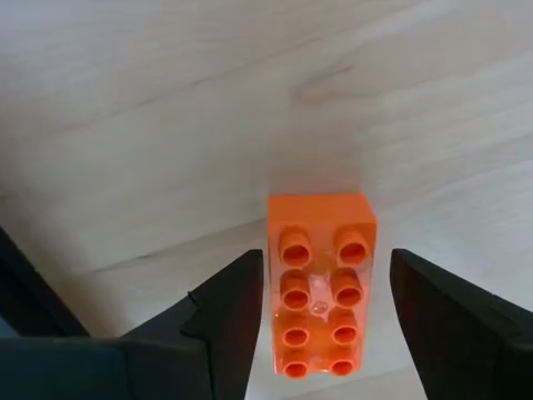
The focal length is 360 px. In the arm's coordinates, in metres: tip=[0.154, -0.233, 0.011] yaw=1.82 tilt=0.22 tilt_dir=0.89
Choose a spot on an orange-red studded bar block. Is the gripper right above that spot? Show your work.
Orange-red studded bar block: at (322, 226)
Going straight down, the gripper lands at: (320, 265)
Gap right in the image ~ -0.001 m
Gap up in the image ~ 0.019 m
Image right, in the arm's axes = (cos(yaw), sin(yaw)) = (cos(1.82), sin(1.82)) = (-0.247, 0.969)
Image up, in the arm's axes = (-sin(yaw), cos(yaw)) = (-0.969, -0.247)
Move = gap right * image right + gap up * image up = -0.001 * (-0.247, 0.969) + 0.019 * (-0.969, -0.247) = (-0.018, -0.006) m
Target = tip + move = (0.154, -0.233) + (-0.018, -0.006) = (0.136, -0.239) m
Distance to move = sqrt((-0.018)**2 + (-0.006)**2) = 0.019 m
Lined up (within 0.02 m)? 0.019 < 0.02, so yes
